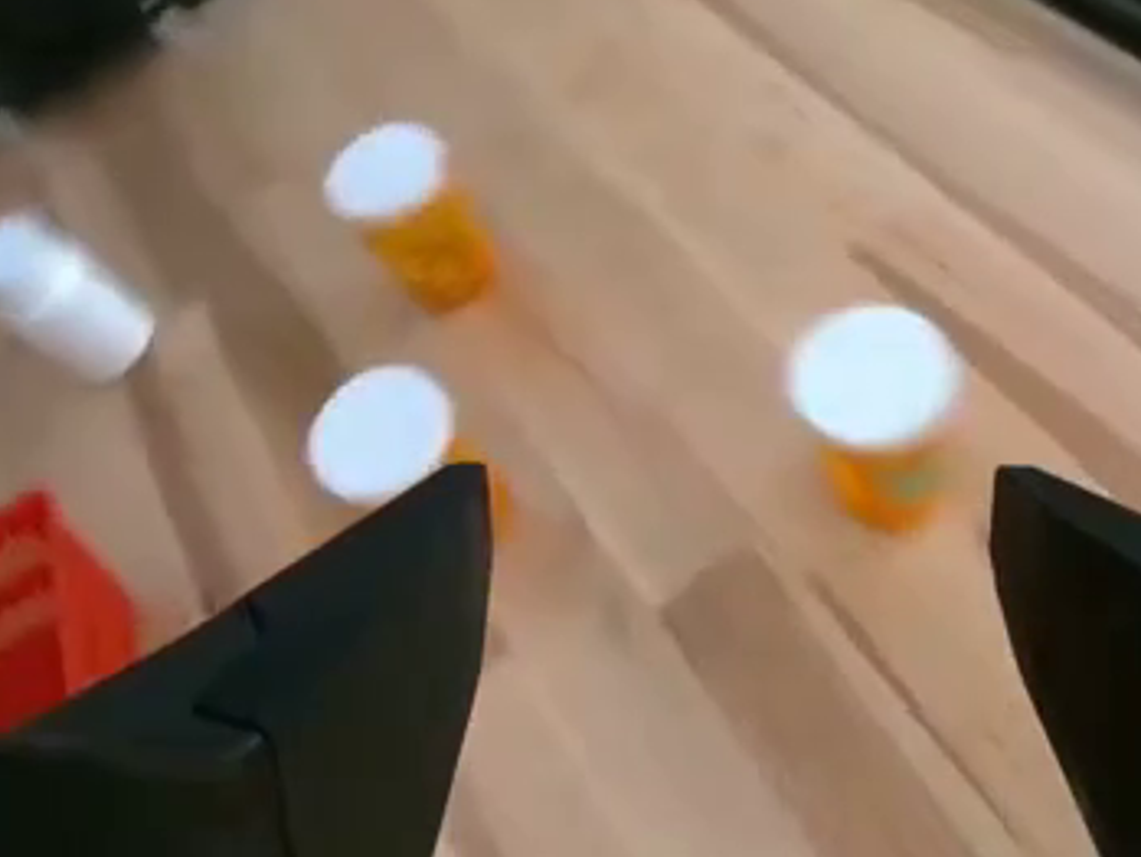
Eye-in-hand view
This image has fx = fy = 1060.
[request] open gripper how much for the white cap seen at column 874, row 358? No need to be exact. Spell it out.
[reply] five centimetres
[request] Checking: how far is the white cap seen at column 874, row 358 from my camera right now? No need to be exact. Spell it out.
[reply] twenty-nine centimetres
